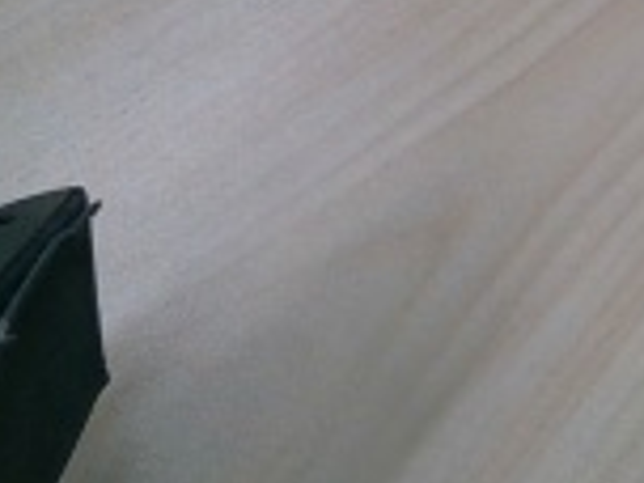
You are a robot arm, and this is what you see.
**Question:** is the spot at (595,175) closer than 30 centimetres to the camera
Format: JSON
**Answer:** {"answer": true}

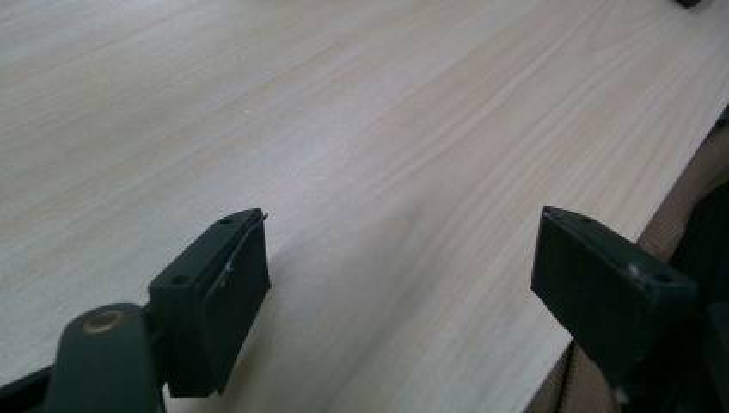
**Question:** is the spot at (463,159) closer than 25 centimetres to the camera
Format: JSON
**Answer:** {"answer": true}

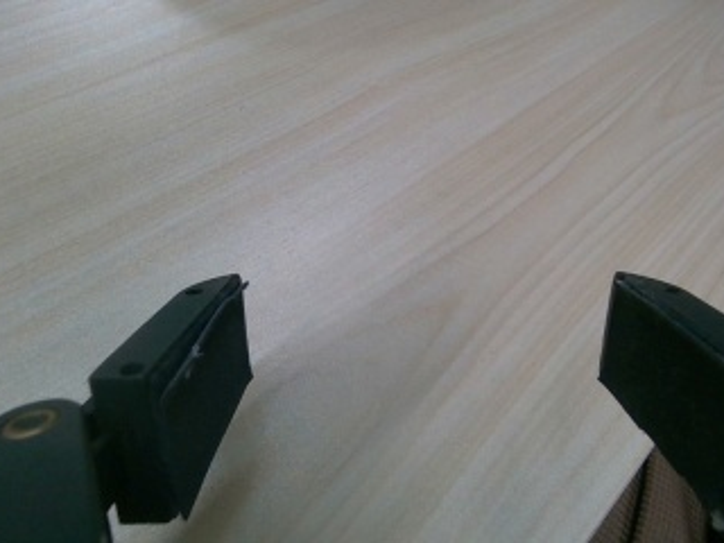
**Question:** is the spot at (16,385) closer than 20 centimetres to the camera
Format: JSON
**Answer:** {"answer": true}

